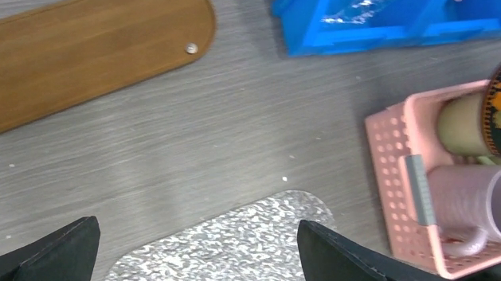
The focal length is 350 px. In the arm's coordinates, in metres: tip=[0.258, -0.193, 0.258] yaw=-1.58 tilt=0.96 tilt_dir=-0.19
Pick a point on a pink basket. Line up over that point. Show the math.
Pink basket: pixel (401, 126)
Spot straight below the gripper: (144, 212)
Gap right in the picture ≈ 0.281 m
Gap up in the picture ≈ 0.096 m
Picture right, in the arm's axes = (cos(yaw), sin(yaw)) = (cos(-1.58), sin(-1.58)) = (-0.009, -1.000)
Picture up, in the arm's axes = (-sin(yaw), cos(yaw)) = (1.000, -0.009)
Move = gap right × picture right + gap up × picture up = 0.281 × (-0.009, -1.000) + 0.096 × (1.000, -0.009) = (0.093, -0.282) m
Goal = tip + move = (0.258, -0.193) + (0.093, -0.282) = (0.351, -0.475) m
Distance to move = √(0.093² + (-0.282)²) = 0.297 m
Lined up to begin with (within 0.02 m)? 0.297 ≥ 0.02, so no
